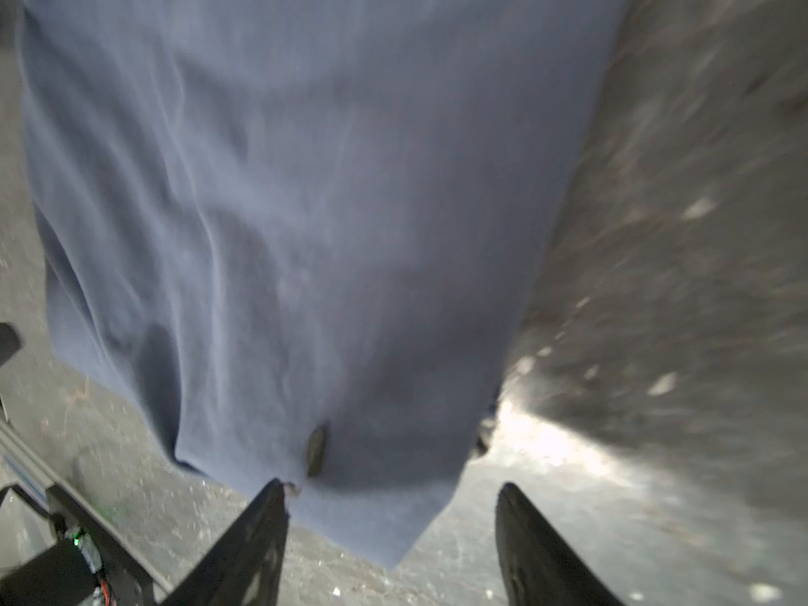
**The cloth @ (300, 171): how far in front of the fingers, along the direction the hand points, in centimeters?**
5.6cm.

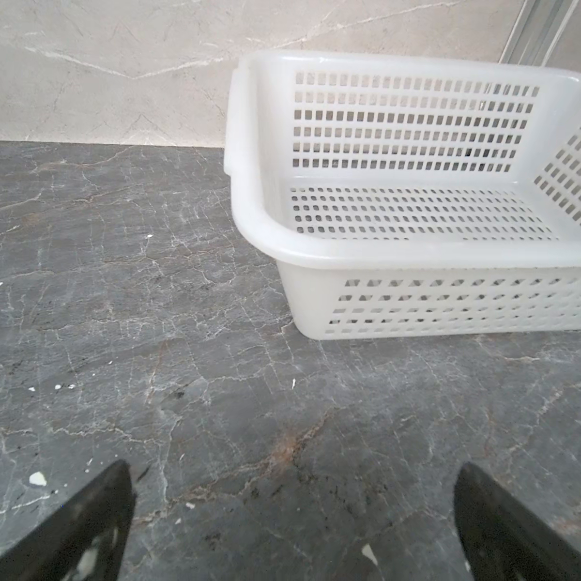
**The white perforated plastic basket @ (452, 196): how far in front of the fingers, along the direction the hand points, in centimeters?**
29.1cm.

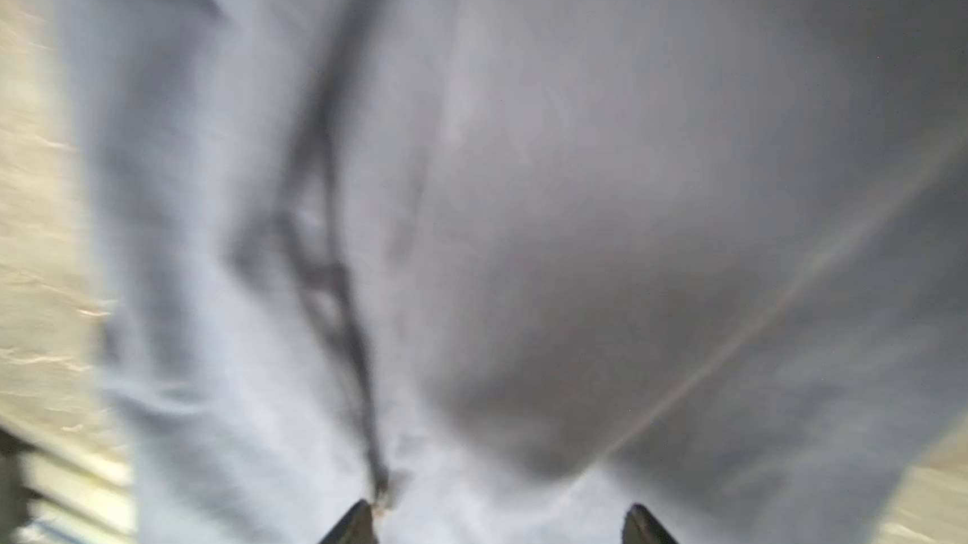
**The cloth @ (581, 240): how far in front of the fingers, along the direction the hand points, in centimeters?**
3.0cm.

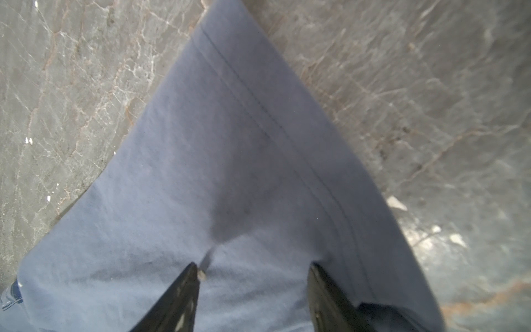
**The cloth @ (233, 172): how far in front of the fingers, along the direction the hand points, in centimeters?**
2.6cm.

